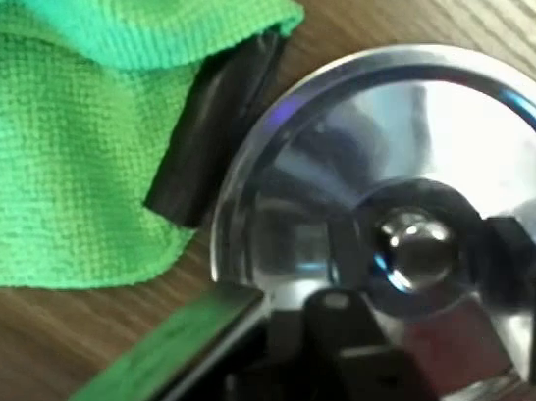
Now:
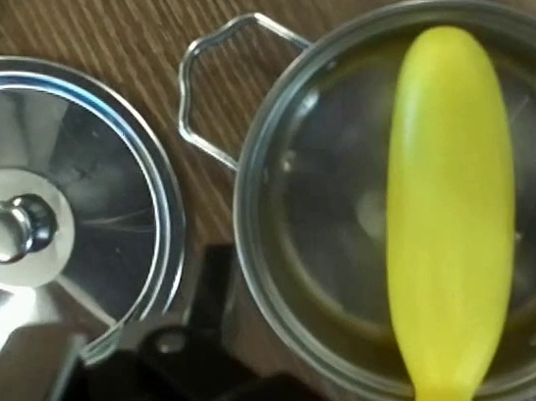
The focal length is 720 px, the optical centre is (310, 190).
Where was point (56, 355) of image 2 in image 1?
on the gripper
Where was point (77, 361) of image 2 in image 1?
on the gripper
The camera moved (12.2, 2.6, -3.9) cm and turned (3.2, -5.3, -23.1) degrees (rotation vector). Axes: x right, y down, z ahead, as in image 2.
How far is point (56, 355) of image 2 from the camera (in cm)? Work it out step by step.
Match in image 1: it moves with the camera, so can't triangulate
Depth by eye ≈ 10.8 cm
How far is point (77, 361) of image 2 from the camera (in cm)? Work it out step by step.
Match in image 1: it moves with the camera, so can't triangulate
Depth by eye ≈ 10.9 cm
